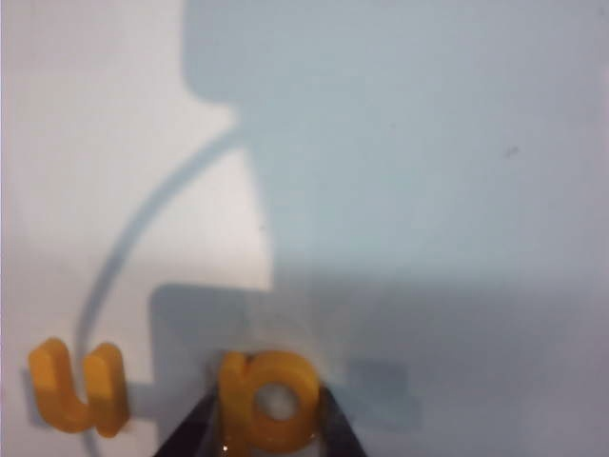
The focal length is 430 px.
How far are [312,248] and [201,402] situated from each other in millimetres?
38

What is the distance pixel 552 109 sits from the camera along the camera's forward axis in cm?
7.9

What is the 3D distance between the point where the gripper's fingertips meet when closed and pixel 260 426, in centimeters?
0.9

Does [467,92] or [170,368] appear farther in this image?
[170,368]

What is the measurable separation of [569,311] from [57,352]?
0.118 m

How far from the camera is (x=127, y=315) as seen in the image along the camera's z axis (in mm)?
105

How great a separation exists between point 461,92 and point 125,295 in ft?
0.283

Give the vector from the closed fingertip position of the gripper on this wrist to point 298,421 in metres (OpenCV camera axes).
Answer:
(0.006, 0.006, 0.001)

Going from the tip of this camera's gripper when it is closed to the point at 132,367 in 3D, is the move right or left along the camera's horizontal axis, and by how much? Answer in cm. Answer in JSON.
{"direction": "left", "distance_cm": 3.5}

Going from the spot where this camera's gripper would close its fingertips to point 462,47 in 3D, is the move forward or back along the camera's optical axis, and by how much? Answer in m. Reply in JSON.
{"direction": "back", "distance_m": 0.017}

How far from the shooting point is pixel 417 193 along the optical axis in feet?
0.285

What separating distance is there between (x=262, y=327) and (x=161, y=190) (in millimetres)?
38

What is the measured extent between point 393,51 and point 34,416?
0.129 meters

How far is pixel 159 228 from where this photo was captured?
9.8cm

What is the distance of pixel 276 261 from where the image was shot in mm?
95

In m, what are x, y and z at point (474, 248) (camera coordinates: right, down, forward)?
(0.033, 0.004, 0.088)

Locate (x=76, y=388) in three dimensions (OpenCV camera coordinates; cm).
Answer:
(-6.0, 4.2, 11.2)

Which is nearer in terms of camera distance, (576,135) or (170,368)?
(576,135)

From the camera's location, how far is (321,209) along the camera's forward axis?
3.58 inches

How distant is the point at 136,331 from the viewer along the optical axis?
0.346 ft

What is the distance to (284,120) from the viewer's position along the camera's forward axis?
0.087 metres

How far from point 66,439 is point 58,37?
10.2 centimetres

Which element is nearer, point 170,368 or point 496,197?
point 496,197

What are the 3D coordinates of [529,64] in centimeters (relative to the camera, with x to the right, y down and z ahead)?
(3.9, -2.9, 7.8)

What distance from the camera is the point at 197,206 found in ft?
0.311
